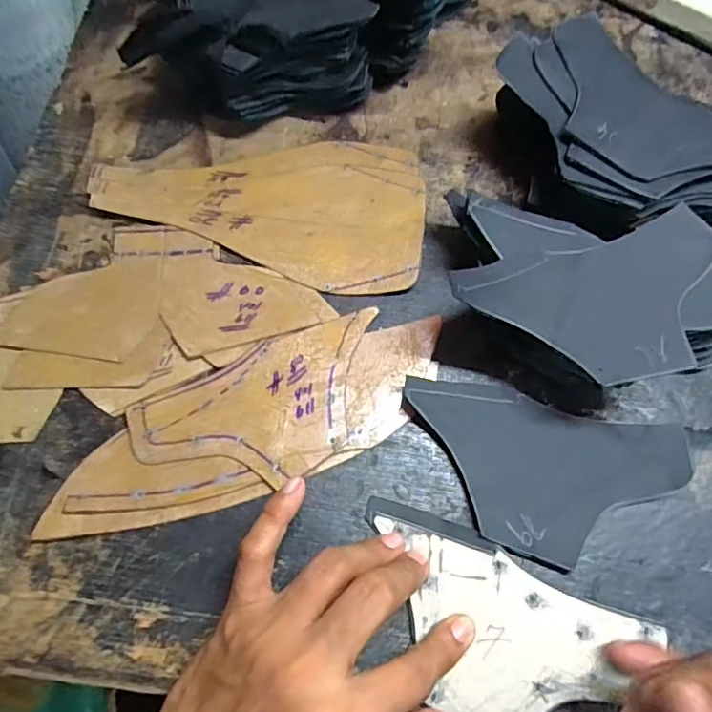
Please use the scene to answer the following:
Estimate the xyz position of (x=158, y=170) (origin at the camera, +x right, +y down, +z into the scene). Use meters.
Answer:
(-0.130, -0.122, 0.349)

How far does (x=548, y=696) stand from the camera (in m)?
0.243

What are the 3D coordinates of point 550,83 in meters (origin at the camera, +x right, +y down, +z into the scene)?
(0.112, -0.157, 0.305)

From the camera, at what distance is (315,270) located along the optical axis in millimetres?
324

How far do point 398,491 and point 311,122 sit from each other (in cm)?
25.4

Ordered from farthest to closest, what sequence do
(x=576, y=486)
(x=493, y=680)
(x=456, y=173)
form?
1. (x=456, y=173)
2. (x=576, y=486)
3. (x=493, y=680)

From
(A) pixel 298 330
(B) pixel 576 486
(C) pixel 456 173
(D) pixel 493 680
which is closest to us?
(D) pixel 493 680

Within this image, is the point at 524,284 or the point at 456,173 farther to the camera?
the point at 456,173

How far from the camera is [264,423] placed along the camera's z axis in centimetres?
28.7

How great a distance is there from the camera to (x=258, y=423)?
287 millimetres

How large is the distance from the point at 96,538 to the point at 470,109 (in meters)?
0.357

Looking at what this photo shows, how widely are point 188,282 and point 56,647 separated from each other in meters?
0.199

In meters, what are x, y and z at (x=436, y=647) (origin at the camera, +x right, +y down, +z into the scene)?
(0.036, 0.128, 0.234)

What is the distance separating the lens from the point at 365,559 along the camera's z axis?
0.784 ft

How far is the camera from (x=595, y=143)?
288mm

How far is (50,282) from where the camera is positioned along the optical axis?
31.6cm

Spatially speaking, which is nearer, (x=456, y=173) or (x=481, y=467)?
(x=481, y=467)

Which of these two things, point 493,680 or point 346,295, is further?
point 346,295

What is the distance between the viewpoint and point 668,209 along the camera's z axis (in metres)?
0.293

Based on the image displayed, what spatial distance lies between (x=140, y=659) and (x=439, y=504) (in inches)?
6.37

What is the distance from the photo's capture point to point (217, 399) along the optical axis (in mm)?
292

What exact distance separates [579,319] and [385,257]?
119mm

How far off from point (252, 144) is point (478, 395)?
22.6cm
